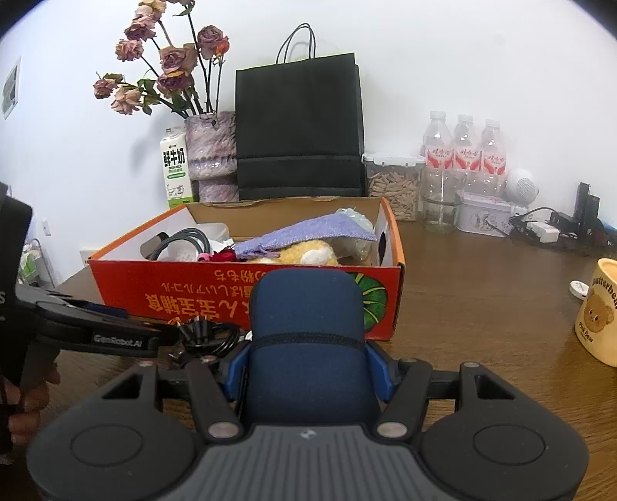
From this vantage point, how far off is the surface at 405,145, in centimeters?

About 55.5 cm.

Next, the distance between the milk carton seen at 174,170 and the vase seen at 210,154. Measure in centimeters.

13.7 cm

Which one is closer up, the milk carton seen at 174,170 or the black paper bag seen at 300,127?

It's the black paper bag.

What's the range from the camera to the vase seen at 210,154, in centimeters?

Roughly 54.7 cm from the viewpoint.

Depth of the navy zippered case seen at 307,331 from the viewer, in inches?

The depth is 4.7 in.

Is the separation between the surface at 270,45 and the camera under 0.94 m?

Yep.

